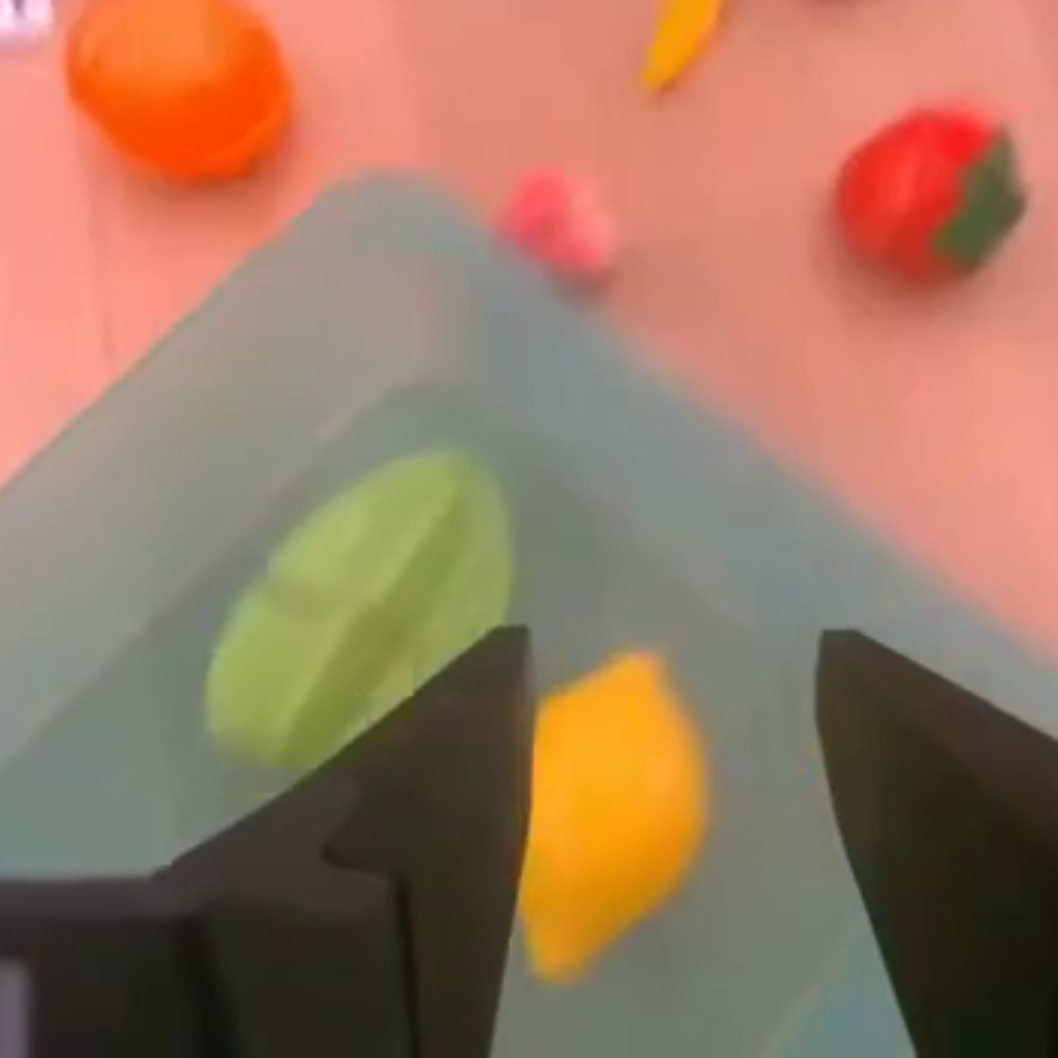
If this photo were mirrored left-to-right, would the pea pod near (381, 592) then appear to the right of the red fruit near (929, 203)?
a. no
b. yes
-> b. yes
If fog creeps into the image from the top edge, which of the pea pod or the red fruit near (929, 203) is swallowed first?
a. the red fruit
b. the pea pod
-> a. the red fruit
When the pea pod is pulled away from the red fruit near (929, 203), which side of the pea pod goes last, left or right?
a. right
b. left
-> a. right
